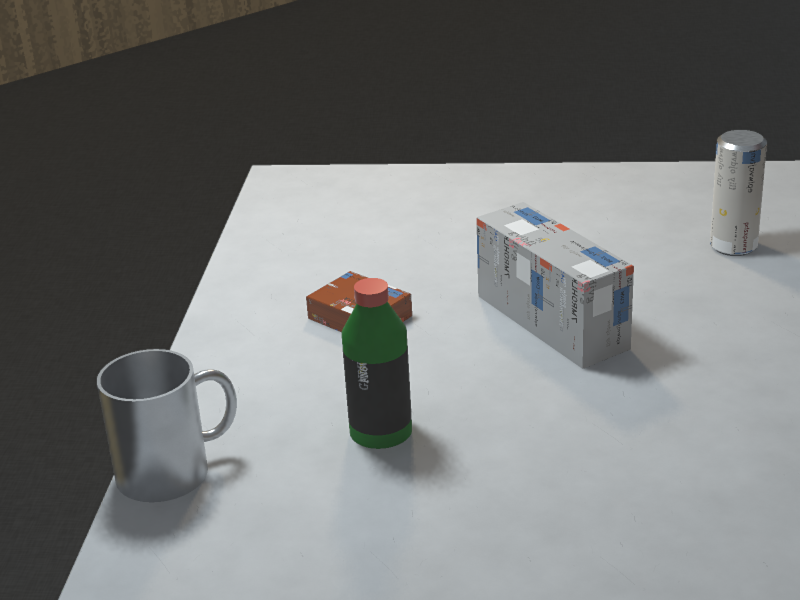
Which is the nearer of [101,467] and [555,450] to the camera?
[555,450]

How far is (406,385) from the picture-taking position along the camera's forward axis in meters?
1.246

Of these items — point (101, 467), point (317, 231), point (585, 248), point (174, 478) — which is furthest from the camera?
point (101, 467)

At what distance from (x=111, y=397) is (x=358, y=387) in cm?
21.8

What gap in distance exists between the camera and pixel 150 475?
3.914 feet

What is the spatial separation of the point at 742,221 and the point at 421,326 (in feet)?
1.251

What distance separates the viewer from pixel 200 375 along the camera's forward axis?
1213 mm

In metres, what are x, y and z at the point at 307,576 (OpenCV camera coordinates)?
(-0.075, 0.224, 1.112)

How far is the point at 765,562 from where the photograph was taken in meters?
1.099

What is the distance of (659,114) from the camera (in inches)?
147.41

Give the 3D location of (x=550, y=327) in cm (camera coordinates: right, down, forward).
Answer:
(15.2, 2.8, 138.6)

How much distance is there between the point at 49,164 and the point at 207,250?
2.390ft

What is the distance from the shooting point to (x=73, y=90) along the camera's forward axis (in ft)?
13.567

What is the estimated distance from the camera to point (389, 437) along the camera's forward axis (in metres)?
1.255

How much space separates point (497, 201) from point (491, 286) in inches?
10.25

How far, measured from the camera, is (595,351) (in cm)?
135.8

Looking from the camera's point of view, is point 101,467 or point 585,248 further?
point 101,467
